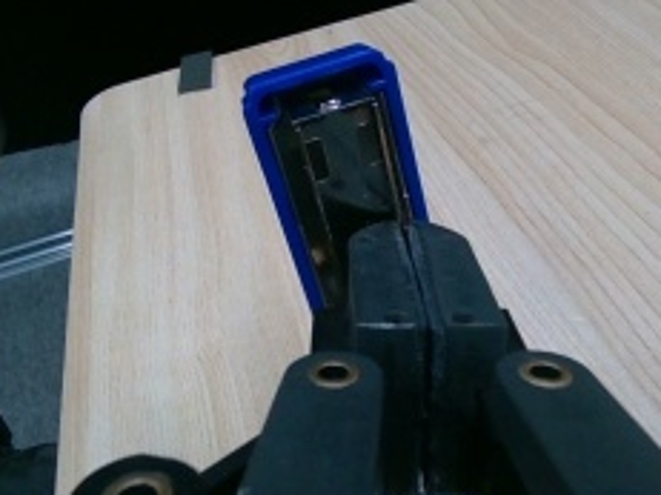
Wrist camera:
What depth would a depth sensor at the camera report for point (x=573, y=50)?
33.4 cm
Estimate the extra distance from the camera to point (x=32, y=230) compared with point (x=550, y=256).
113.0 cm
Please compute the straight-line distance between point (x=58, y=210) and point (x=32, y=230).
7.0 cm
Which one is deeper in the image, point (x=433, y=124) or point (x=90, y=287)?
point (x=433, y=124)
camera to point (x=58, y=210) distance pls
139.7 cm
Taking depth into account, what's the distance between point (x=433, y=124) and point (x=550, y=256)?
10.4 cm
